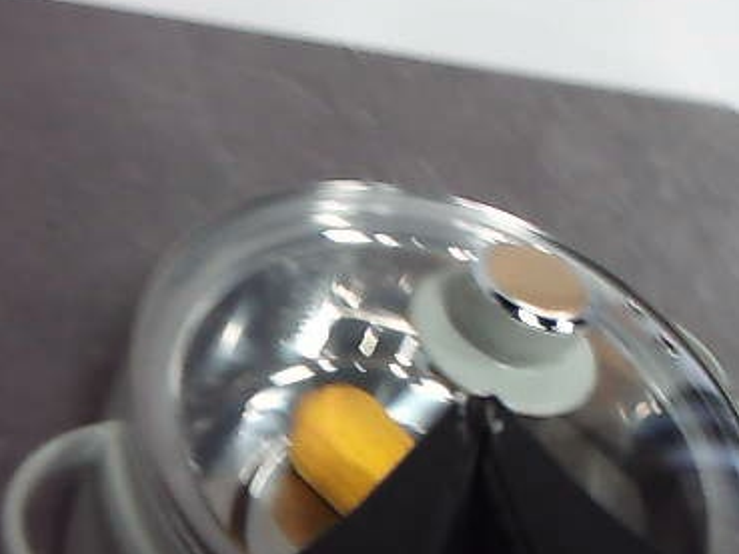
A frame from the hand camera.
Find the gripper displacement, left-right and up-down in the camera view, that aligns it with the corn.
A. right: 52 mm, then down: 131 mm
B. left: 52 mm, then down: 131 mm
C. right: 52 mm, then up: 131 mm
D. left: 52 mm, then up: 131 mm

B. left: 52 mm, then down: 131 mm

How far forward is the corn, measured from the fingertips along where the gripper points?
A. 109 mm
B. 198 mm

B. 198 mm

